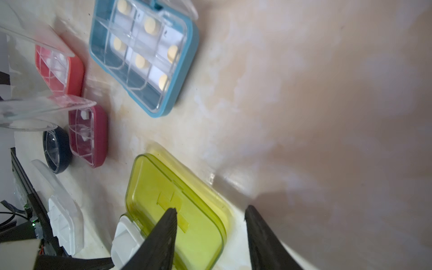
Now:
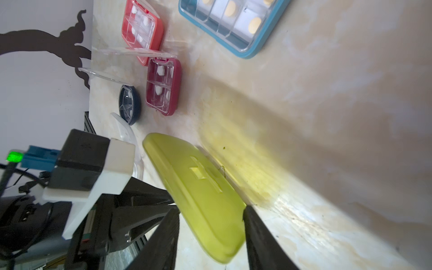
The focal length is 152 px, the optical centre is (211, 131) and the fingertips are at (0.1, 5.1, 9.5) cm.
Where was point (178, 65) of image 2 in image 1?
[100, 112]
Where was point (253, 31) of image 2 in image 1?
[161, 90]
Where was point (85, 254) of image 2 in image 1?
out of view
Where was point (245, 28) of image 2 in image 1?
[157, 82]
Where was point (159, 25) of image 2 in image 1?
[76, 64]
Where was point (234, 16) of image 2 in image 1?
[146, 68]
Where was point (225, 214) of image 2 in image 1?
out of view
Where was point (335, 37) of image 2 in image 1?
[235, 102]
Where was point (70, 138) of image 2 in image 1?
out of view
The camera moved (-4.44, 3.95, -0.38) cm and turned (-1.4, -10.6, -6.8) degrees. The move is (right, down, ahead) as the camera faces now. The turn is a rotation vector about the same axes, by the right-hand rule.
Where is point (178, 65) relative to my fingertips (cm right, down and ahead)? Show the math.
In image 1: (100, 112)
Lens distortion: small
Corrected for the turn = (100, 112) rotated by (1.4, 10.6, 6.8) degrees = (141, 100)
Shift in x = 141 - 178 = -37 px
Pixels from centre = 141 - 211 = -70 px
Depth = (focal length · move right - pixels from centre · move ahead) / shift = (152 · (-4.44) - (-70) · (-0.38)) / (-37) = (-674.88 - 26.6) / (-37) = -701.48 / (-37) = 19.0 cm
Right of the camera ≈ -4.1 cm
Down from the camera ≈ -7.8 cm
From the fingertips = (right, down, depth) - fingertips = (-4.1, -7.8, 19.0) - (0.1, 5.1, 9.5) = (-4.2, -12.9, 9.5) cm
Is that point where the fingertips would close? no
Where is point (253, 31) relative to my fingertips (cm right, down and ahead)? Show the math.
In image 1: (161, 90)
Lens distortion: small
Corrected for the turn = (161, 90) rotated by (1.4, 10.6, 6.8) degrees = (196, 84)
Shift in x = 196 - 253 = -57 px
Pixels from centre = 196 - 211 = -15 px
Depth = (focal length · move right - pixels from centre · move ahead) / shift = (152 · (-4.44) - (-15) · (-0.38)) / (-57) = (-674.88 - 5.7) / (-57) = -680.58 / (-57) = 11.9 cm
Right of the camera ≈ 3.3 cm
Down from the camera ≈ -7.3 cm
From the fingertips = (right, down, depth) - fingertips = (3.3, -7.3, 11.9) - (0.1, 5.1, 9.5) = (3.2, -12.4, 2.4) cm
Is that point where the fingertips would close? no
